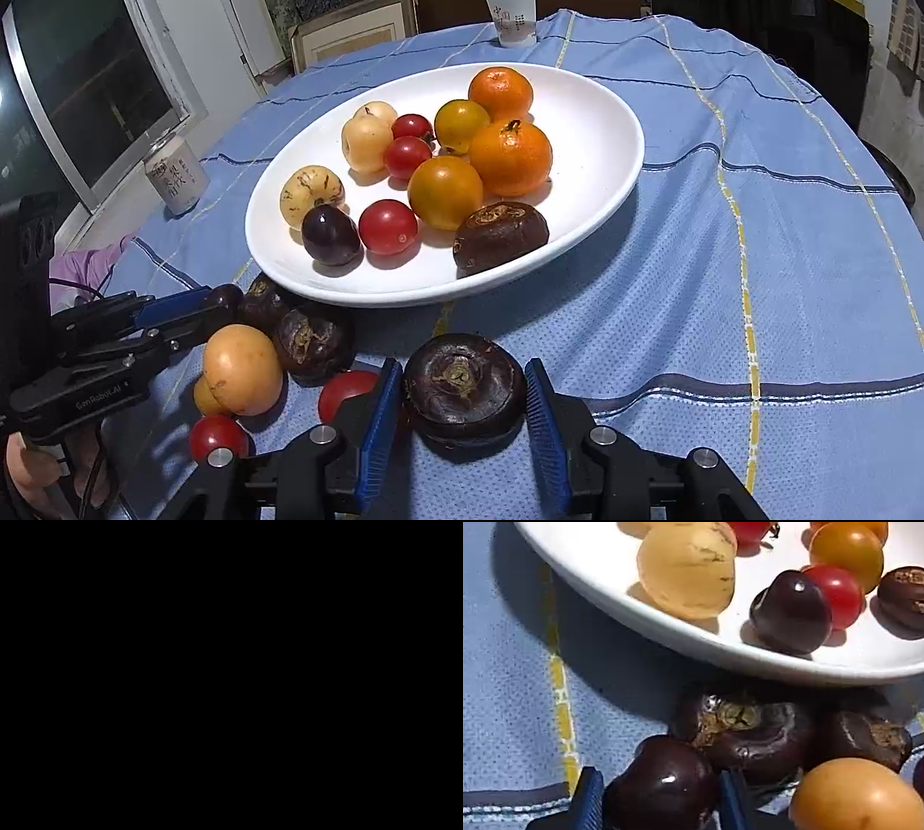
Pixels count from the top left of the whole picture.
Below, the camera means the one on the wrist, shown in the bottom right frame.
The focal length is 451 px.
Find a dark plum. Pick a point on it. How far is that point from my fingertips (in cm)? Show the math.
Where the fingertips would meet: at (658, 788), depth ~ 13.1 cm
Dark plum: at (663, 791), depth ~ 11.7 cm
Ahead = object depth - fingertip depth = 11.7 - 13.1 = -1.4 cm
Right of the fingertips ~ 0.1 cm
Down from the fingertips ~ -0.3 cm
Distance = sqrt(ahead**2 + right**2 + down**2) = sqrt((-1.4)**2 + 0.1**2 + (-0.3)**2) = 1.4 cm
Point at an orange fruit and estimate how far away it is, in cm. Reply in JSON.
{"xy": [860, 817], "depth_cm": 10.6}
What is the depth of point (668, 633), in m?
0.139
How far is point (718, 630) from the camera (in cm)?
18.0
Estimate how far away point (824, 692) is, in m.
0.155
